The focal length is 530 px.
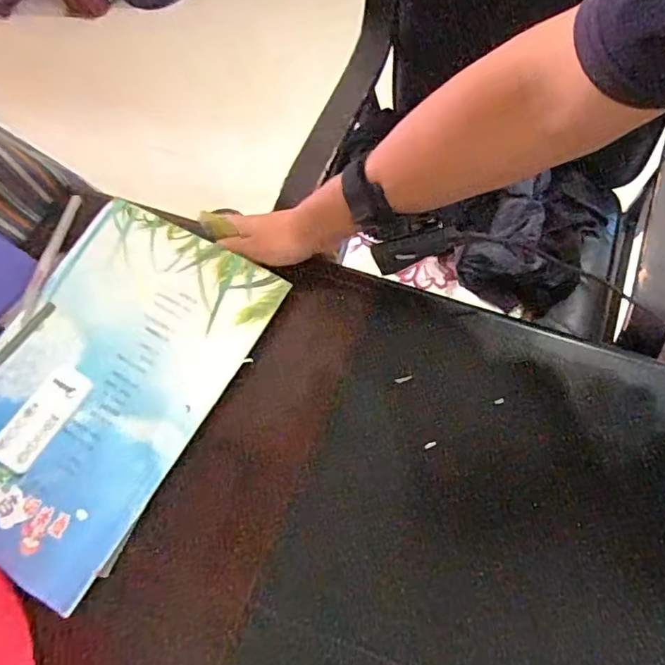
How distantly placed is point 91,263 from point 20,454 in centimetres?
17.1

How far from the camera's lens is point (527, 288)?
2.471ft

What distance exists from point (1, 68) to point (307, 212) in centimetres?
181.9

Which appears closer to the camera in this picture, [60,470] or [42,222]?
[60,470]

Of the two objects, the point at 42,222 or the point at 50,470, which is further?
the point at 42,222

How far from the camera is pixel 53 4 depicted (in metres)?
1.663

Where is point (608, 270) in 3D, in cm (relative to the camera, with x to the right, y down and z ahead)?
(44.8, -10.4, 79.4)

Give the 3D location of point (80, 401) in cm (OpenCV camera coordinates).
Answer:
(-20.4, 5.3, 49.6)

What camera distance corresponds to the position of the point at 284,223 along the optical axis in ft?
1.561

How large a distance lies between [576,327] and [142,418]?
24.73 inches

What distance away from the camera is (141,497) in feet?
1.495

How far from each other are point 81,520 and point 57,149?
1877 mm

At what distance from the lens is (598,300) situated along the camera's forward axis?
79.2 cm

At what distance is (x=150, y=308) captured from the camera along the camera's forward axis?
50.7cm

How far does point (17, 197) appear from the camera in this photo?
0.557 metres

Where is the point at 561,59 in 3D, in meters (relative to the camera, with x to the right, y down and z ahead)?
(0.123, -0.147, 0.257)

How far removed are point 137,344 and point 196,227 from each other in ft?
0.408

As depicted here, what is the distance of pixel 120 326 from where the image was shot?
50.8 centimetres

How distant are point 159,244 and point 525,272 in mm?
486

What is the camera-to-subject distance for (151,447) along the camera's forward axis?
0.468m
